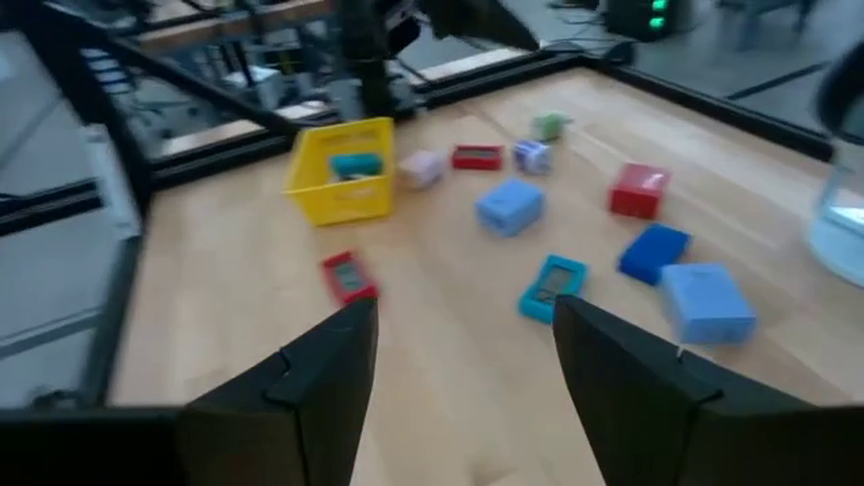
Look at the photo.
On which side of the gripper does the blue charger block at <712, 316> appear in the picture, right or left?
Right
Out of the red block at <643, 180> and the dark blue block at <655, 250>, which is farther from where the gripper's fingertips are?
The red block
The blue charger block at <712, 316> is the goal: which vertical direction on screen gets the red block at <643, 180> there?
Down
